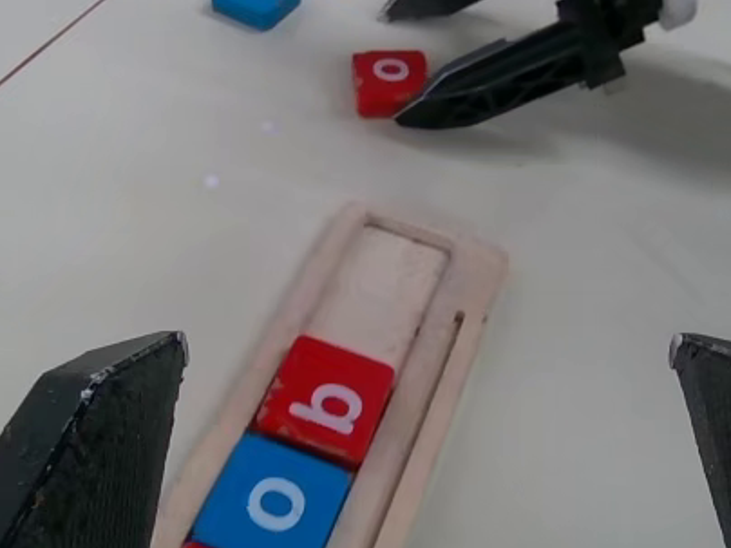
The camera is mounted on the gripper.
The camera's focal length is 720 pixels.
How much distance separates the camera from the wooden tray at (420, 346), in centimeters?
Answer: I'd say 21.1 cm.
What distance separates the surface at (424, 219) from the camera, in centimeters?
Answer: 24.3 cm, roughly.
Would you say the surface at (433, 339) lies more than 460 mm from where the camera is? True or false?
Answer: False.
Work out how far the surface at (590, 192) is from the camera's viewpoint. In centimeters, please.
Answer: Around 25.9 cm.
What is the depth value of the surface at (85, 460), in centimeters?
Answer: It's about 7.0 cm away.
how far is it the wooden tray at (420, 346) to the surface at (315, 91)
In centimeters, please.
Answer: About 12.2 cm apart.
